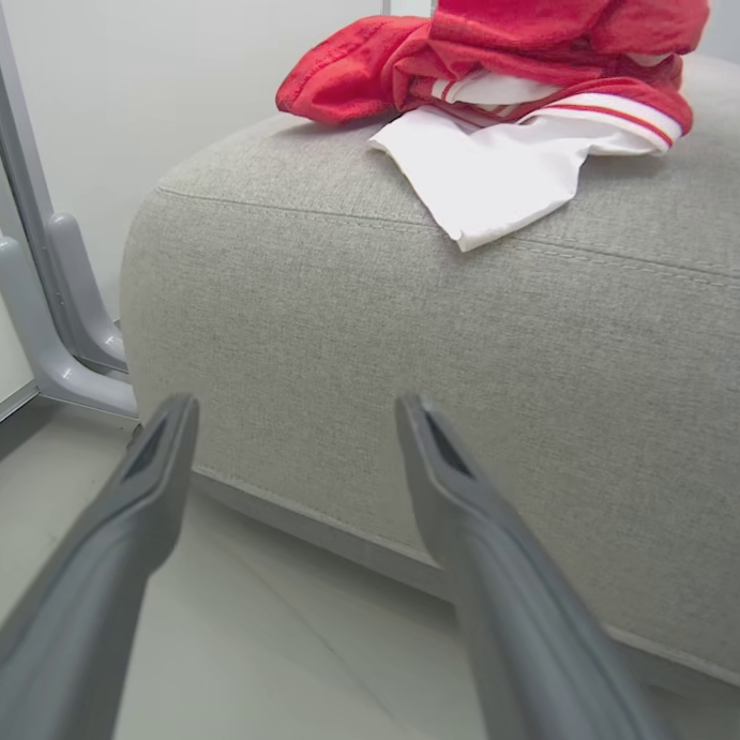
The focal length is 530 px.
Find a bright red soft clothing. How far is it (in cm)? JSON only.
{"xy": [572, 44], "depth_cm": 28.1}
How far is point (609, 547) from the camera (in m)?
0.278
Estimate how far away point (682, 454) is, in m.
0.238
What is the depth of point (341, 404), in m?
0.321
